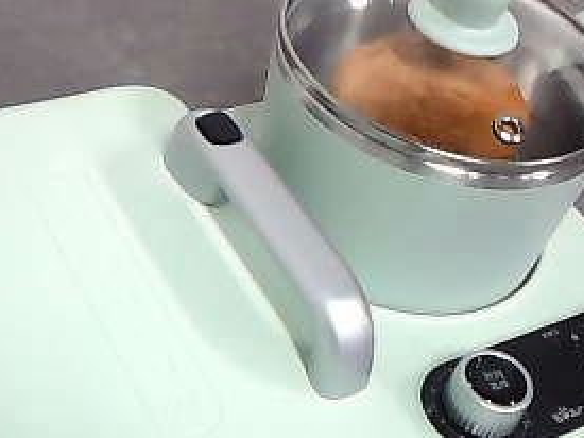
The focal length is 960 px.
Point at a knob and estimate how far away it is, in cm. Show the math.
Location: (489, 392)
Edge pixels: (467, 433), (506, 355)
Size in the image = √((506 - 467)² + (433 - 355)²) = 87 px
True size ≈ 3.6 cm
Distance from the camera = focal length × true size / size in the image = 960 × 3.6 / 87 = 39.7 cm
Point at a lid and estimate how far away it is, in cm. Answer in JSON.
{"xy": [427, 58], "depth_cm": 42.4}
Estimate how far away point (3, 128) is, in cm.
43.7
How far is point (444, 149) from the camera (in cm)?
37.9
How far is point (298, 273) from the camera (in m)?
0.35
